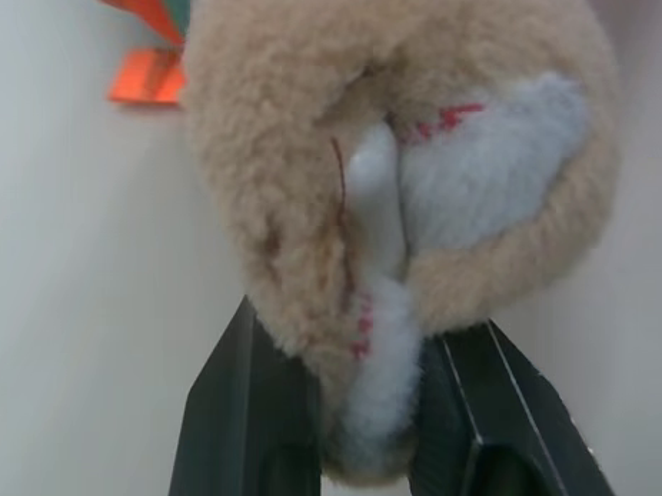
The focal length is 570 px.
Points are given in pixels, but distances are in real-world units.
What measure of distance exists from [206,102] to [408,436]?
4.8 centimetres

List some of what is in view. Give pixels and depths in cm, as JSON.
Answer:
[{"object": "tan plush animal", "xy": [396, 156], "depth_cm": 6.5}]

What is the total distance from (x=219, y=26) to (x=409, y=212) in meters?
0.031

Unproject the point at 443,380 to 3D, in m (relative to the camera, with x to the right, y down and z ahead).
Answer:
(0.013, 0.015, 0.066)

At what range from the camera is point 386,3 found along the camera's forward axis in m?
0.062

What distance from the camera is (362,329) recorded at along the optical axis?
0.066 metres

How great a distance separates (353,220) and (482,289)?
0.056 feet

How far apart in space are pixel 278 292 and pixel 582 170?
0.037m

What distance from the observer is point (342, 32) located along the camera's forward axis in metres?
0.061

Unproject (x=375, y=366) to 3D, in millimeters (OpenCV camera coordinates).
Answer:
(5, 14, 67)

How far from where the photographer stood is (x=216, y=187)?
2.51 inches

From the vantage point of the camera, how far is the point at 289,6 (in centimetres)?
6.2

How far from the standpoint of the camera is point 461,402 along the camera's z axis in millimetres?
64

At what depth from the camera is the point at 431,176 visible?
0.064 m

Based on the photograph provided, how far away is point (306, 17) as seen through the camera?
6.1 centimetres
